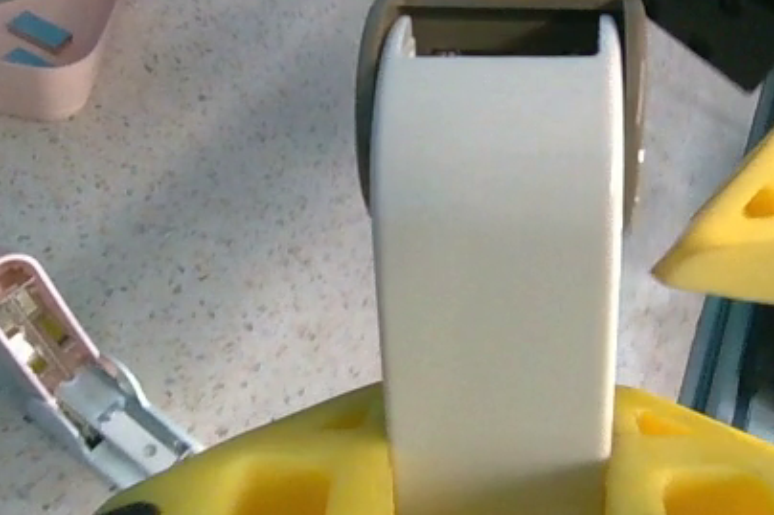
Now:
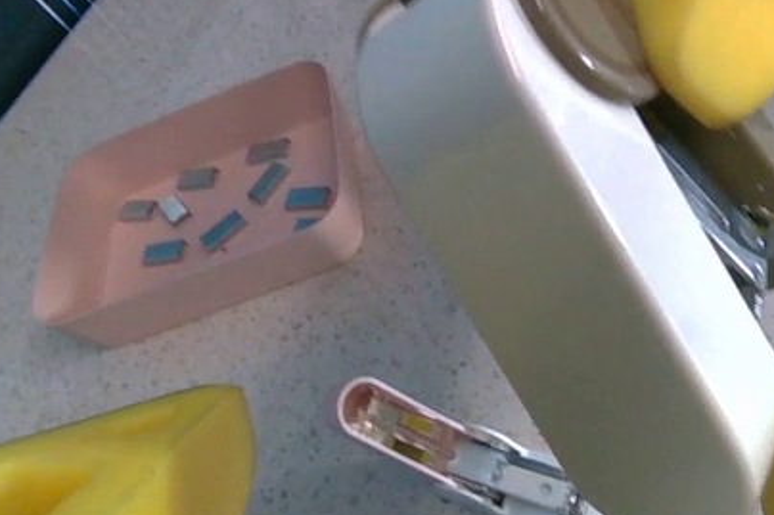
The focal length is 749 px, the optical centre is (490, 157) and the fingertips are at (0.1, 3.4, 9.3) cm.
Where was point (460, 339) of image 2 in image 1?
[133, 263]
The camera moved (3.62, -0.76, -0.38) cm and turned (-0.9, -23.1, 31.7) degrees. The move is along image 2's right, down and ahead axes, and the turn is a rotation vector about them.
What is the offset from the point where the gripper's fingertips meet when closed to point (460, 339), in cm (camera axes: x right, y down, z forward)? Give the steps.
Match in image 1: (133, 263)
Lens distortion: small
Corrected for the turn = (133, 263) rotated by (0.9, 23.1, -31.7) degrees = (539, 323)
Parallax in x = 539 - 460 = 79 px
Pixels from centre = 539 - 490 = 49 px
Depth = (focal length * move right - pixels from centre * move ahead) / parallax = (749 * 3.62 - 49 * (-0.38)) / 79 = (2711.38 - (-18.62)) / 79 = 2730 / 79 = 34.6 cm
Right of the camera = (x - centre x) * depth / focal length = (460 - 490) * 34.6 / 749 = -1.4 cm
Down from the camera = (y - centre y) * depth / focal length = (339 - 157) * 34.6 / 749 = 8.4 cm
From the fingertips = (right, down, depth) - fingertips = (-1.4, 8.4, 34.6) - (0.1, 3.4, 9.3) = (-1.5, 5.0, 25.3) cm
Between the fingers? no
